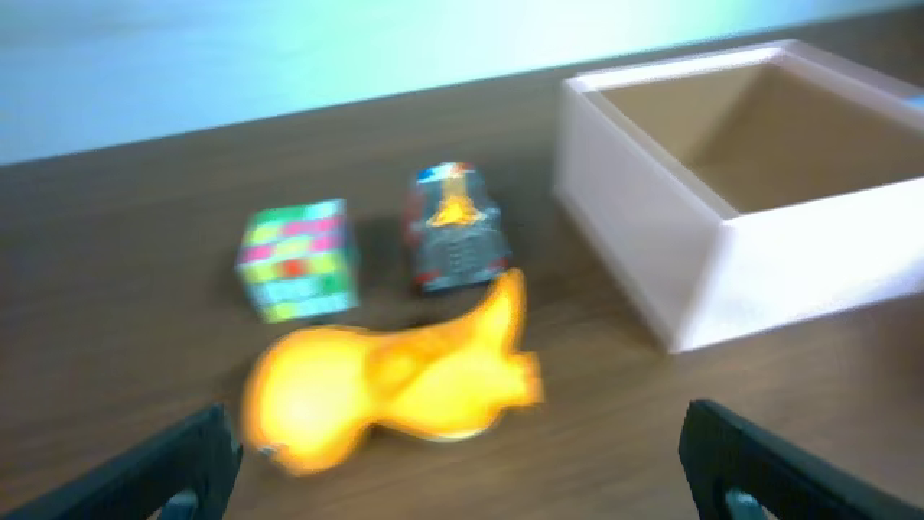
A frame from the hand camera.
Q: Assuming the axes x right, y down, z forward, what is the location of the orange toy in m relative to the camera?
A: (-0.017, 0.055, 0.215)
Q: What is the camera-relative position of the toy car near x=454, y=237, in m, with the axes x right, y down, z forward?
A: (-0.006, -0.014, 0.278)
